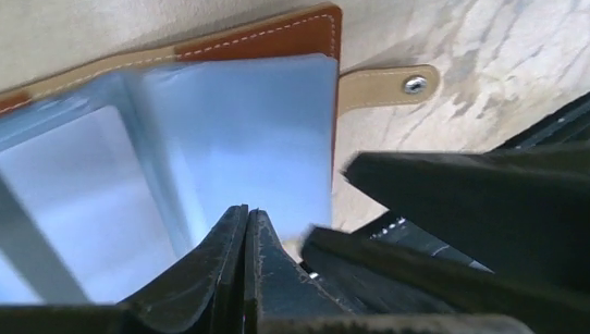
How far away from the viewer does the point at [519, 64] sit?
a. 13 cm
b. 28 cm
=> b
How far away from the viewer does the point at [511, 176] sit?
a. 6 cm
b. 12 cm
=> b
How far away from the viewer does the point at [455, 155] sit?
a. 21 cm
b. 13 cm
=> b
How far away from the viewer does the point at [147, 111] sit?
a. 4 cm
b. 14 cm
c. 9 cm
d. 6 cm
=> b
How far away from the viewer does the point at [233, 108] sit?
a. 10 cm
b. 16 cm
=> b
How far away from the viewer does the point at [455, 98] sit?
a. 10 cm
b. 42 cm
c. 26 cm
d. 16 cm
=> c
